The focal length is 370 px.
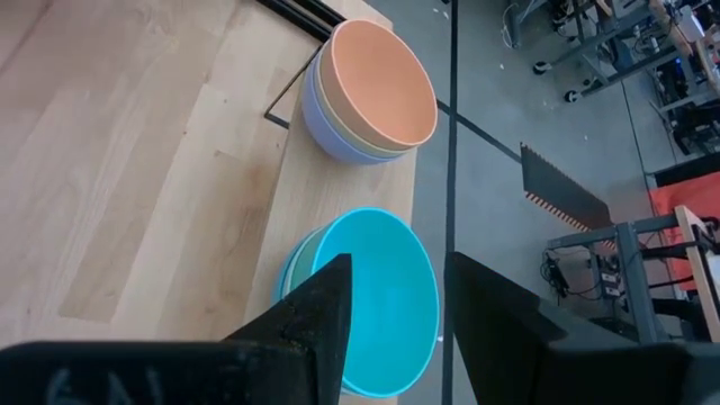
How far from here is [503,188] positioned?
252.2cm

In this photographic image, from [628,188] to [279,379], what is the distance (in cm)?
491.2

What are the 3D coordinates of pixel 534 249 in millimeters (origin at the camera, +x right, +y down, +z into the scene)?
(1210, 299, 2523)

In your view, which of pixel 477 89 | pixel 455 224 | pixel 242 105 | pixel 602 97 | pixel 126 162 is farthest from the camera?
pixel 602 97

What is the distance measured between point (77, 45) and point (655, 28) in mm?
4554

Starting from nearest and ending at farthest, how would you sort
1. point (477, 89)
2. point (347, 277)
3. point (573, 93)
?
point (347, 277) < point (477, 89) < point (573, 93)

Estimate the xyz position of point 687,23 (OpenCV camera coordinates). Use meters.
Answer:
(2.530, -1.419, 2.795)

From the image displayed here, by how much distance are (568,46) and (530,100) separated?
5.006ft

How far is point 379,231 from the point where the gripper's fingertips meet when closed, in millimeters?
237

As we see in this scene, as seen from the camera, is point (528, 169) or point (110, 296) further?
point (528, 169)

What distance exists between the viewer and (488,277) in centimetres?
8.6

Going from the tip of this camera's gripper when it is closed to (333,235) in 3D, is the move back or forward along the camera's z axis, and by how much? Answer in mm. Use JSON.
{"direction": "forward", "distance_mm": 214}

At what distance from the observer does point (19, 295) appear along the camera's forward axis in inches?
14.32

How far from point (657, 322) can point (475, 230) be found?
1.167 m

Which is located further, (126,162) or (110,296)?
(126,162)

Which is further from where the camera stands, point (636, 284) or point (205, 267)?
point (636, 284)

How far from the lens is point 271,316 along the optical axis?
66 mm

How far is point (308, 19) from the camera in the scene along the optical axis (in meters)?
0.684

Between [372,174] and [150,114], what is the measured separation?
0.311 metres

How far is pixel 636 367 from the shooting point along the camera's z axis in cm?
4.1

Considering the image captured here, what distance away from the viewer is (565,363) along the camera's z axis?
5.2 cm

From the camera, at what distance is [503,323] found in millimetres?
70

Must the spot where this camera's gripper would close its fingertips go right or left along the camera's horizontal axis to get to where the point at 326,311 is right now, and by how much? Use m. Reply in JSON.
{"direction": "left", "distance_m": 0.017}

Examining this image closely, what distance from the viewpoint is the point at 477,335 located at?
0.082m

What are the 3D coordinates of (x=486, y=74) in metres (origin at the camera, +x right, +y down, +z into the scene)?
(0.992, -1.041, 2.868)

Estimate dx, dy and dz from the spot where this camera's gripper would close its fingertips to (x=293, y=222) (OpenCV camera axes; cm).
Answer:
(-8.5, -0.1, 29.0)

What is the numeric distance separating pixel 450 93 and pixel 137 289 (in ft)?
7.904
